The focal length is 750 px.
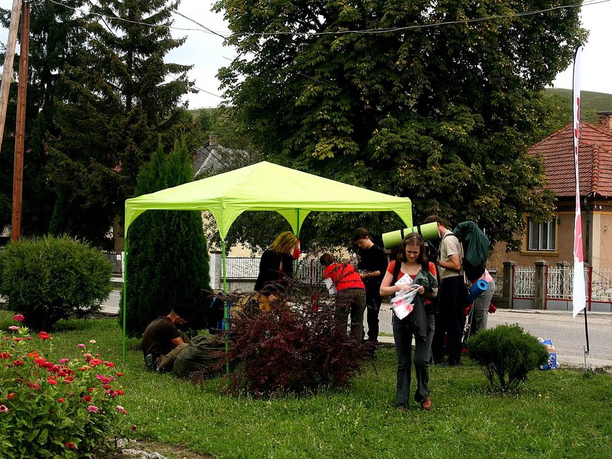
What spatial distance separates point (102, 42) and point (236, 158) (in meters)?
8.93

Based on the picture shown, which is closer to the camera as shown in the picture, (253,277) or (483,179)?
(483,179)

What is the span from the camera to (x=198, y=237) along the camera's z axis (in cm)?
1271

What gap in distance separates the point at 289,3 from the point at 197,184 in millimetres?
13656

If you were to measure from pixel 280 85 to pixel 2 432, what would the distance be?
19493mm

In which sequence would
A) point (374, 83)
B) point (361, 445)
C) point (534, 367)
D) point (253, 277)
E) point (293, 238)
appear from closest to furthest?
point (361, 445)
point (534, 367)
point (293, 238)
point (374, 83)
point (253, 277)

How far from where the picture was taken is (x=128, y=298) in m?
12.8

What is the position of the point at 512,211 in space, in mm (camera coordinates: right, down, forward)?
(6129, -536, 22026)

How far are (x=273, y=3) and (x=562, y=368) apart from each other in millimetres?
15947

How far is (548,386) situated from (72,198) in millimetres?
32229

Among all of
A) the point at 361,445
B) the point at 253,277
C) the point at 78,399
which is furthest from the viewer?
the point at 253,277

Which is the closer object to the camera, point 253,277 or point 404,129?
point 404,129

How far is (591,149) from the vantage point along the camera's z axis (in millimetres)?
28820

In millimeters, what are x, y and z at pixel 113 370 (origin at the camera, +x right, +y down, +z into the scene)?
(-1659, 1213, 6446)

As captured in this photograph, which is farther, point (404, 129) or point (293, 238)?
point (404, 129)

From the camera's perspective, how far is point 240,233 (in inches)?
1224

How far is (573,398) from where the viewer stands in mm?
7814

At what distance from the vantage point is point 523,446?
605cm

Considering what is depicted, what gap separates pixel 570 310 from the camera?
21.5m

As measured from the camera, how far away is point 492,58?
71.6 feet

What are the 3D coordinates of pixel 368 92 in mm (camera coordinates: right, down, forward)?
(1822, -3986, 21692)

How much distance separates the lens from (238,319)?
8209mm

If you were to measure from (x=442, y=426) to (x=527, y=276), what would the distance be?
55.4 ft
